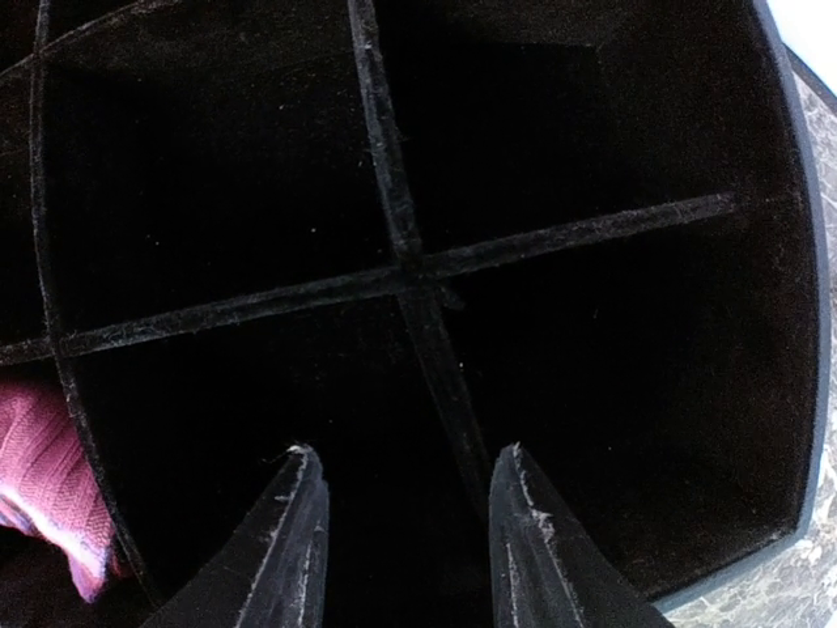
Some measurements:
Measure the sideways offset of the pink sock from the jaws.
9.9 centimeters left
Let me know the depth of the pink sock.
9.0 centimeters
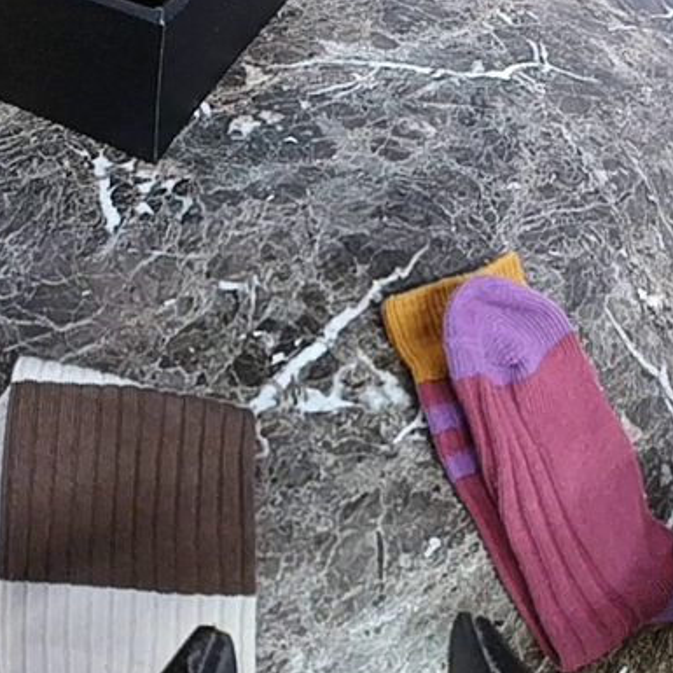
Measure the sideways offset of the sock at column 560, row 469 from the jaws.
8.6 centimeters right
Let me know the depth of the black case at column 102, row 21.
17.7 centimeters
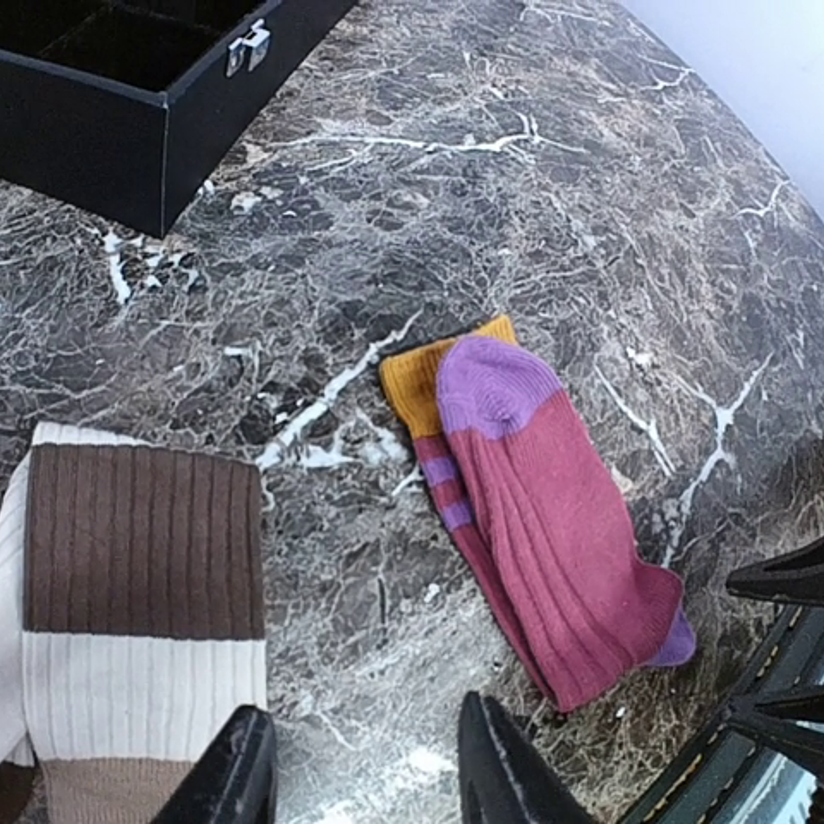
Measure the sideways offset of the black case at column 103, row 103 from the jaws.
9.4 centimeters left
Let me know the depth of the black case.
18.2 centimeters
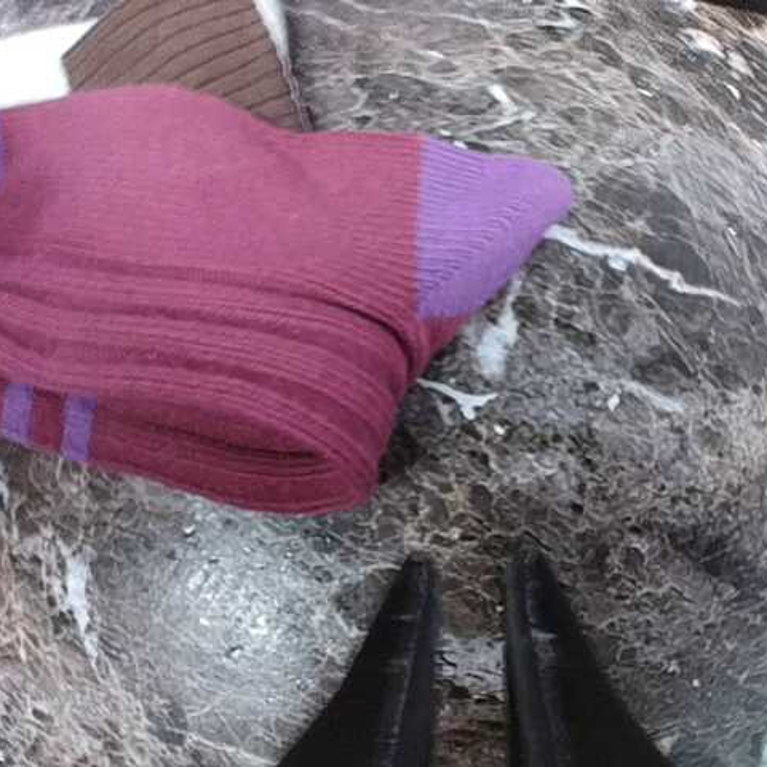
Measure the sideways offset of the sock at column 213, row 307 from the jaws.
4.6 centimeters left
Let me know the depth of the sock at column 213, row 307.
8.9 centimeters
